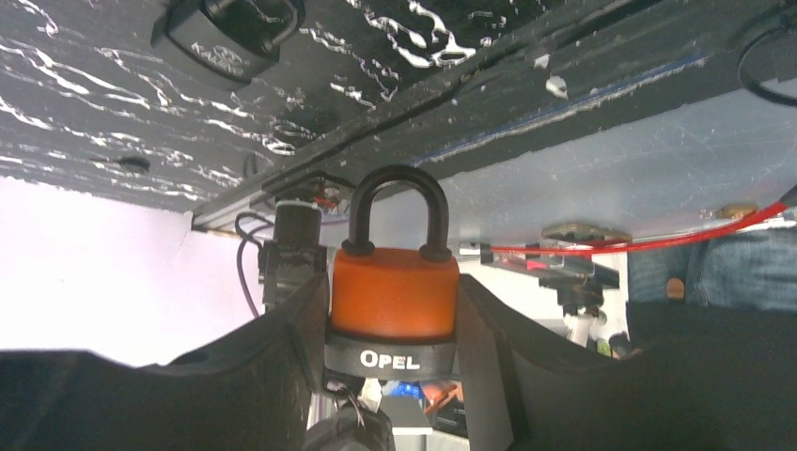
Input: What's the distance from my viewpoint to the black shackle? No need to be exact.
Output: 14 cm
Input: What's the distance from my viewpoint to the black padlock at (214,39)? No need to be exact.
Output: 22 cm
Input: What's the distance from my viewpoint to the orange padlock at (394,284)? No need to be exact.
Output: 13 cm
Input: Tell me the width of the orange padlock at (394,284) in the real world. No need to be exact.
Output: 4 cm
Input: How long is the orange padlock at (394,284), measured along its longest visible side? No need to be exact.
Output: 7 cm
